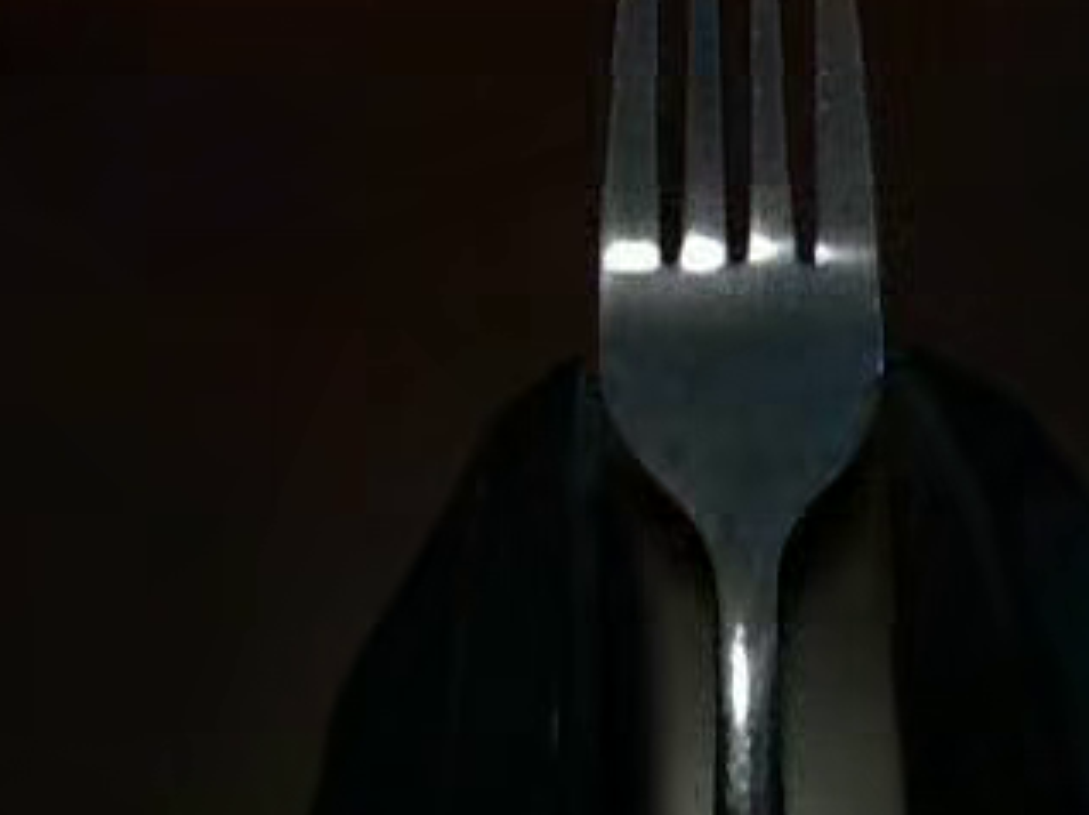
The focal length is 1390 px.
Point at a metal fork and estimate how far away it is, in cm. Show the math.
Pixel: (741, 361)
Opposite edges: (631, 450), (854, 450)
Size in the image = 854 - 631 = 223 px
Physical size ~ 1.6 cm
Depth = focal length * physical size / size in the image = 1390 * 1.6 / 223 = 10.0 cm
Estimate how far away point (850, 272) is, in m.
0.107
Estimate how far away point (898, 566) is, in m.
0.086
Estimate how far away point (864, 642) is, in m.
0.090
